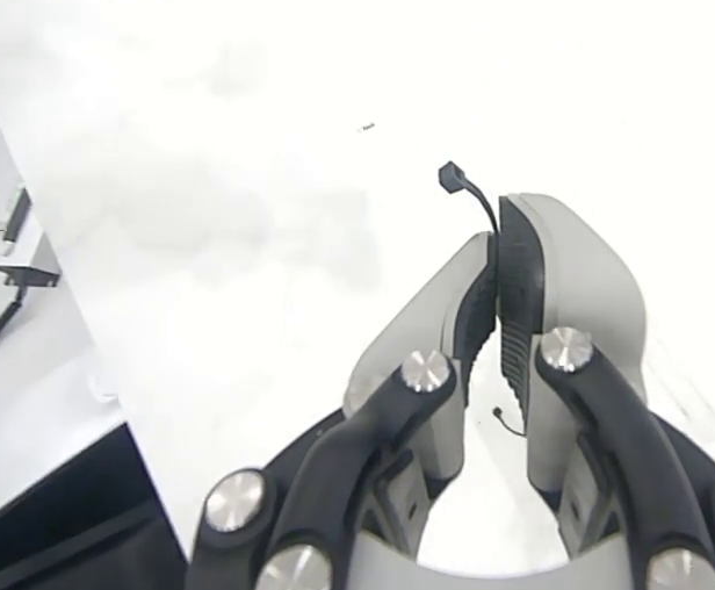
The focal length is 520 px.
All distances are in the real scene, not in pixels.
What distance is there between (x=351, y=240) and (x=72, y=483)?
0.554 metres

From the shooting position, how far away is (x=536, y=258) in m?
0.099

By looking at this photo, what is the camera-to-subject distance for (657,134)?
26.2 cm

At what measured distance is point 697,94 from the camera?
0.256 metres

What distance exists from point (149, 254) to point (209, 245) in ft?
0.134

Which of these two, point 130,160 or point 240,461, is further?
point 130,160

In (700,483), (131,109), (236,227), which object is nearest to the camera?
(700,483)

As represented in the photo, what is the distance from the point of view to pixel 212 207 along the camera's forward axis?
1.216 feet

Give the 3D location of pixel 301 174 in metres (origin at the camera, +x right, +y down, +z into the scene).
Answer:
(-0.033, -0.081, 0.352)

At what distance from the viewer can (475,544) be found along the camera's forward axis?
264 millimetres

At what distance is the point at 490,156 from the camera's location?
0.302m

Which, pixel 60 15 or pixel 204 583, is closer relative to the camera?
pixel 204 583

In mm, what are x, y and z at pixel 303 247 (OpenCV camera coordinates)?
(-29, -32, 339)

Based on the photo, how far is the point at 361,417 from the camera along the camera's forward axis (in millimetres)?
86

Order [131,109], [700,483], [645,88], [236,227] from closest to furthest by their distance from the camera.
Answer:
[700,483] < [645,88] < [236,227] < [131,109]

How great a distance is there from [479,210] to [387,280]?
68 mm

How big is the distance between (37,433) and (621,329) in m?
0.822

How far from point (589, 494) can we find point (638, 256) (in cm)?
21.7

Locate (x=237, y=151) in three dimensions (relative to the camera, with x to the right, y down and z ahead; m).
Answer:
(-0.077, -0.100, 0.375)

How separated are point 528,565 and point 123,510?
0.610m

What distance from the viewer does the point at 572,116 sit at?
0.937 feet

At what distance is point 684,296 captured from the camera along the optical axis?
24.1cm

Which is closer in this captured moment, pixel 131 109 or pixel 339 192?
pixel 339 192
